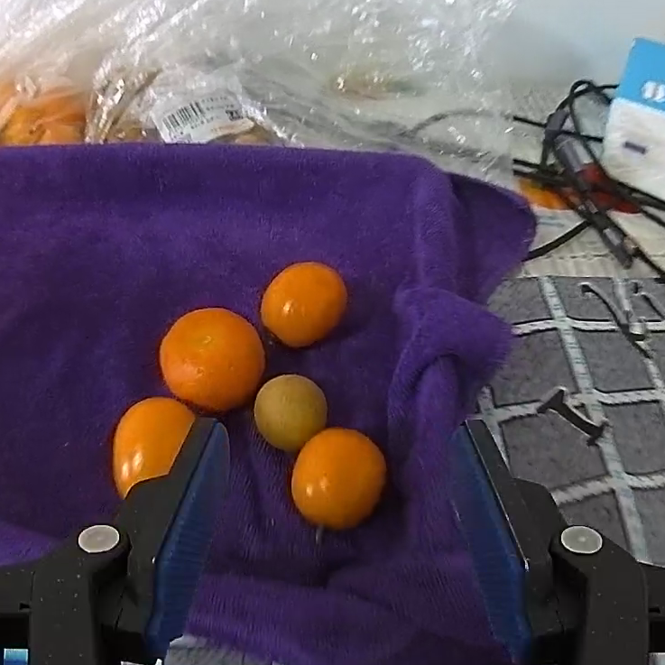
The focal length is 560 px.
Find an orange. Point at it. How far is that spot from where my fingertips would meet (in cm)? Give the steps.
Where the fingertips would meet: pixel (345, 443), depth ≈ 12.9 cm
Orange: pixel (210, 355), depth ≈ 19.5 cm
Forward = object depth - fingertip depth = 19.5 - 12.9 = 6.6 cm
Right of the fingertips ≈ -4.8 cm
Down from the fingertips ≈ -1.3 cm
Distance = sqrt(forward^2 + right^2 + down^2) = sqrt(6.6^2 + (-4.8)^2 + (-1.3)^2) = 8.3 cm
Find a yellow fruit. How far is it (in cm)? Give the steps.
Position in the image: (290, 408)
Edges: (261, 435), (317, 386)
Apparent size = sqrt((317 - 261)^2 + (435 - 386)^2) = 74 px
Physical size ≈ 2.7 cm
Distance from the camera = focal length * physical size / apparent size = 560 * 2.7 / 74 = 20.4 cm
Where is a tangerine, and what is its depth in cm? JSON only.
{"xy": [150, 432], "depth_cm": 17.3}
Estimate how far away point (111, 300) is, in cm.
24.3
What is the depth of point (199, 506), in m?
0.088
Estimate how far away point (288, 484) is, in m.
0.187
